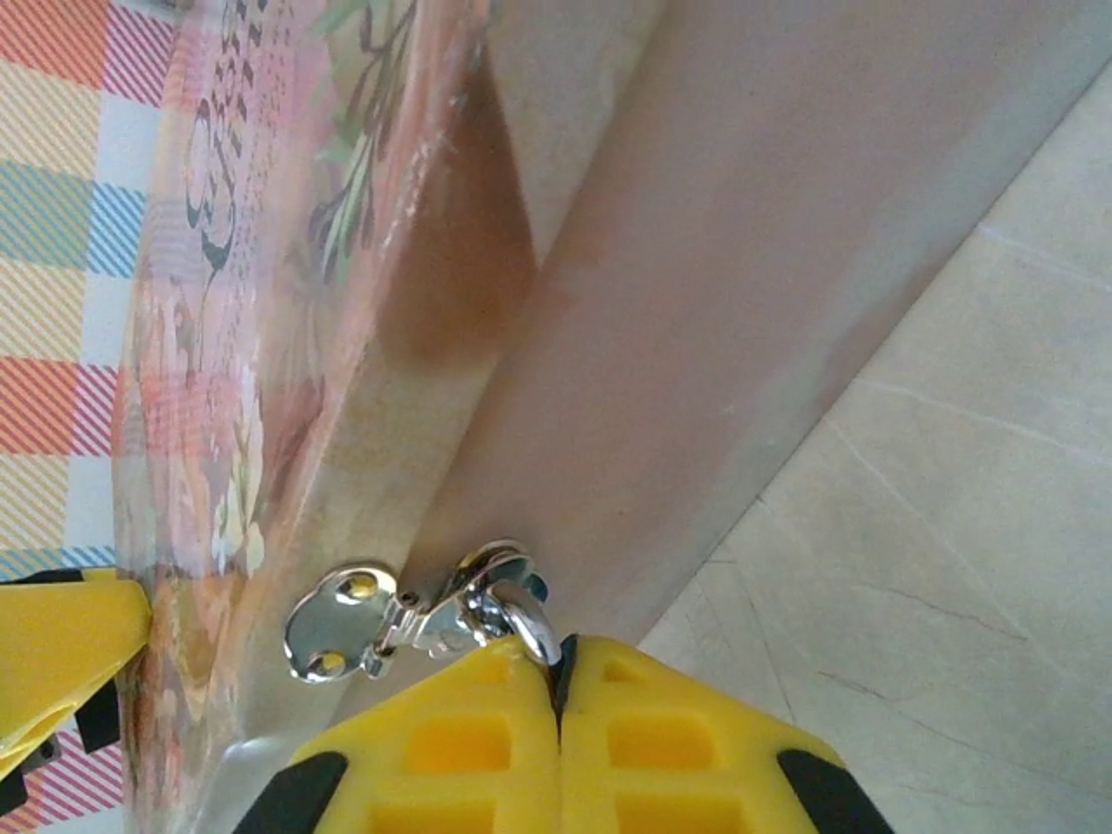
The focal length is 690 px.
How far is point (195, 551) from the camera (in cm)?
11.9
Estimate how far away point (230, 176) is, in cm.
11.3
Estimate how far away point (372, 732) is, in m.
0.068
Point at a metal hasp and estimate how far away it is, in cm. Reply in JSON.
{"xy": [350, 626], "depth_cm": 9.3}
